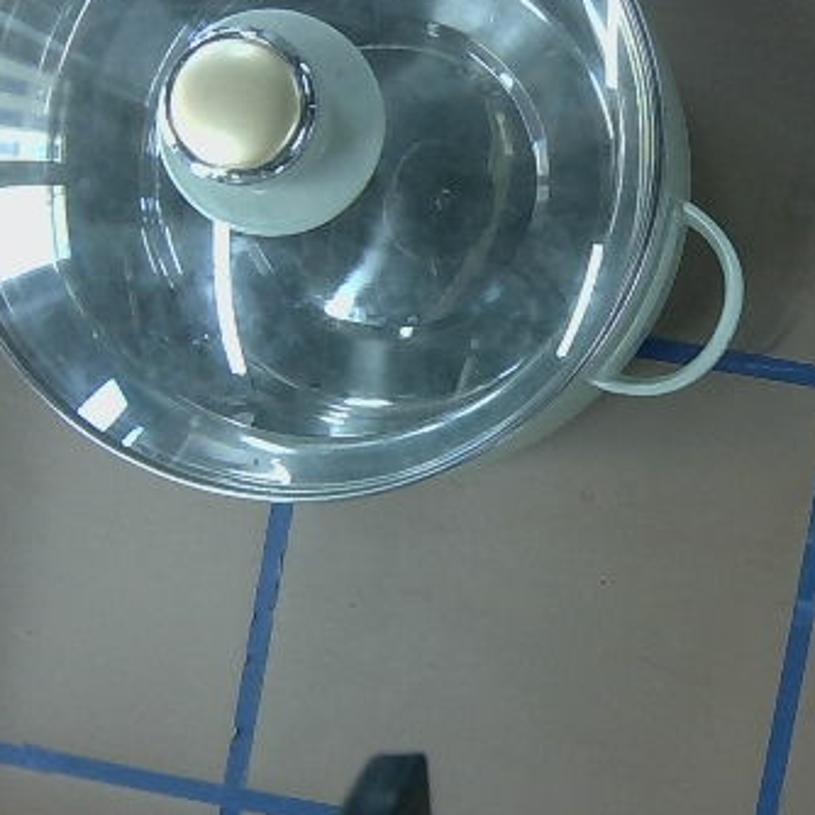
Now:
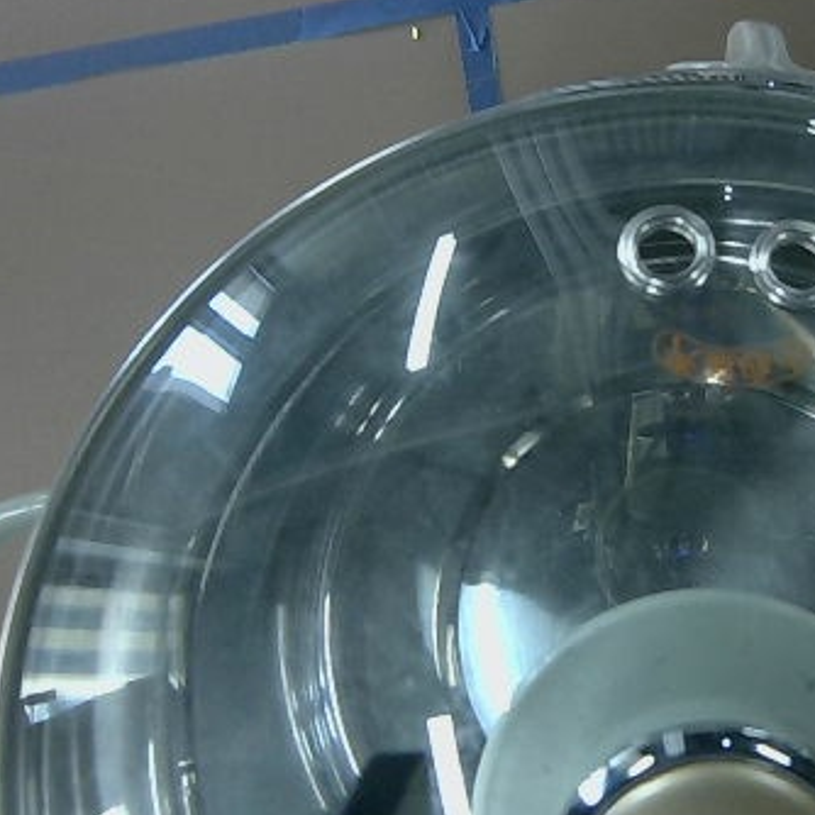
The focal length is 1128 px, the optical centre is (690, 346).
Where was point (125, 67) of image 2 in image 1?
out of view
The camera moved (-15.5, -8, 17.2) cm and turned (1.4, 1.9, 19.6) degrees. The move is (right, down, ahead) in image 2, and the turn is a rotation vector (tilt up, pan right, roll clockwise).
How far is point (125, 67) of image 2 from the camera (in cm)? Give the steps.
Match in image 1: out of view, so can't triangulate
Estimated depth ≈ 33.2 cm
